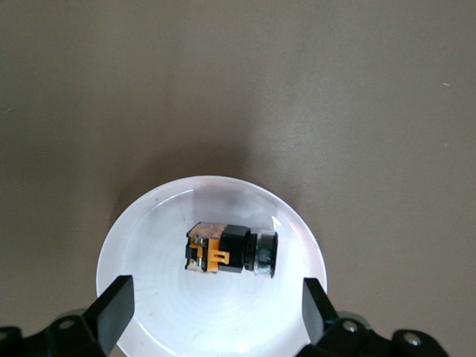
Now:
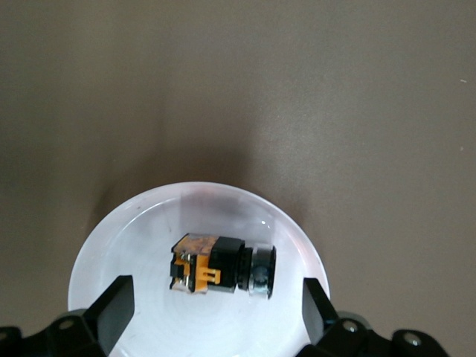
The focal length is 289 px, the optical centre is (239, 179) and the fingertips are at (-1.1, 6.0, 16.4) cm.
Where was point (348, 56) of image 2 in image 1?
[342, 64]
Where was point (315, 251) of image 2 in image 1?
[314, 238]
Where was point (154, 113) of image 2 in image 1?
[167, 114]
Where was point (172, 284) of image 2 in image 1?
[187, 265]
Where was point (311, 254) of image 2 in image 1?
[310, 241]
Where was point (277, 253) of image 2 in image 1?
[279, 239]
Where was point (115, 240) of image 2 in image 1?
[136, 229]
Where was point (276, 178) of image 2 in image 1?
[278, 172]
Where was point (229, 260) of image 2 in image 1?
[237, 244]
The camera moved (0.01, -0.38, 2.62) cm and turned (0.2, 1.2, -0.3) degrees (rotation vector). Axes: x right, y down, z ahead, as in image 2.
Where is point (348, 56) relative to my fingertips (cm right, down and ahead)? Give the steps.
Match in image 1: (342, 64)
Lens distortion: small
With the camera's turn undone = (342, 64) rotated by (-0.2, -1.2, 0.3) degrees = (336, 67)
Disparity in x = 336 - 348 = -12 px
Pixels from centre = 336 - 239 = 97 px
Depth = (focal length × move right - pixels from centre × move ahead) / disparity = (289 × 0.01 - 97 × 2.62) / (-12) = (2.89 - 254.14) / (-12) = -251.25 / (-12) = 20.9 cm
Right of the camera = (x - centre x) × depth / focal length = (348 - 239) × 20.9 / 289 = 7.9 cm
Down from the camera = (y - centre y) × depth / focal length = (56 - 179) × 20.9 / 289 = -8.9 cm
Offset = (right, down, depth) - fingertips = (7.9, -8.9, 20.9) - (-1.1, 6.0, 16.4) = (9.0, -14.9, 4.5) cm
Between the fingers? no
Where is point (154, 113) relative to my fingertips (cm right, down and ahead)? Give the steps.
Match in image 1: (167, 114)
Lens distortion: small
With the camera's turn undone = (167, 114) rotated by (-0.2, -1.2, 0.3) degrees = (161, 114)
Disparity in x = 161 - 154 = 7 px, too small to triangulate
Estimated depth ≈ 20.4 cm
Right of the camera = (x - centre x) × depth / focal length = (154 - 239) × 20.4 / 289 = -6.0 cm
Down from the camera = (y - centre y) × depth / focal length = (113 - 179) × 20.4 / 289 = -4.7 cm
Offset = (right, down, depth) - fingertips = (-6.0, -4.7, 20.4) - (-1.1, 6.0, 16.4) = (-4.9, -10.7, 4.0) cm
Between the fingers? no
